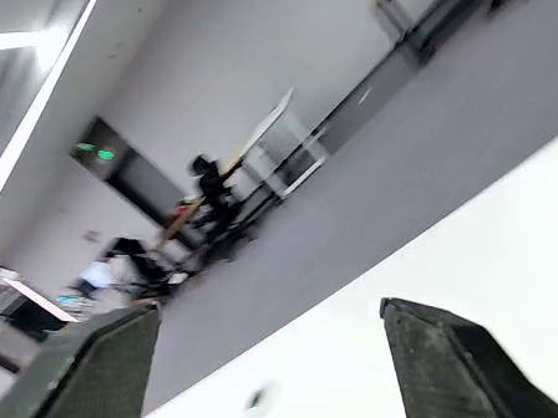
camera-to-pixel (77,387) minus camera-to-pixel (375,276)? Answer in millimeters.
-419 millimeters
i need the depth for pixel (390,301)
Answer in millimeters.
95 millimeters
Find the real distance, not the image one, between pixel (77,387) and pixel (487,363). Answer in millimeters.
68 millimeters
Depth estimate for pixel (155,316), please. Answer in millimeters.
94 millimeters
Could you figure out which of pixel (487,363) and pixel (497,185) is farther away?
pixel (497,185)
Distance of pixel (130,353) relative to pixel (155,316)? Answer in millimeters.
17 millimeters
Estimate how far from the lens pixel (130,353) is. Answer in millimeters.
77 millimeters
